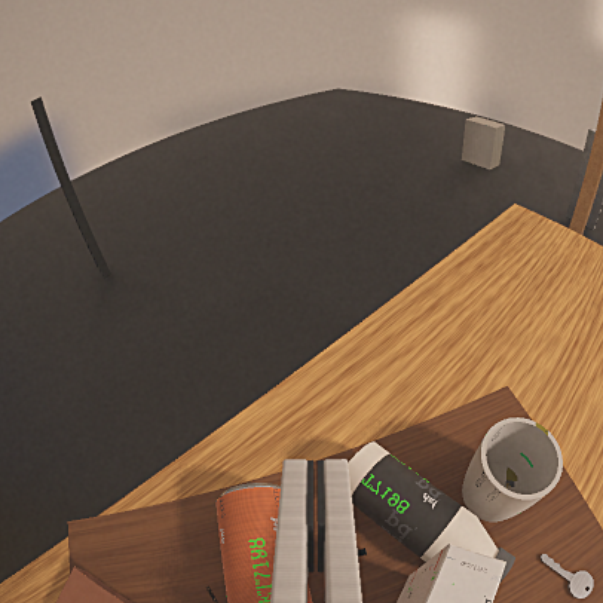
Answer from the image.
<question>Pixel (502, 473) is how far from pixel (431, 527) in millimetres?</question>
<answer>95</answer>
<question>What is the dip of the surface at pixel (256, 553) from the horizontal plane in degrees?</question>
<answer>3</answer>
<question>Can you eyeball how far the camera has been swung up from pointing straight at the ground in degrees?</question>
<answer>49</answer>
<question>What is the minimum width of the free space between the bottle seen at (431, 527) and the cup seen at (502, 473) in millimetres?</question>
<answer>8</answer>
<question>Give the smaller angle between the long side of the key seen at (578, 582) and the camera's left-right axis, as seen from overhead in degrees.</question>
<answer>40</answer>
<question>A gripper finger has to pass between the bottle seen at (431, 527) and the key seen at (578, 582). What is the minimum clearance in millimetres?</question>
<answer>36</answer>
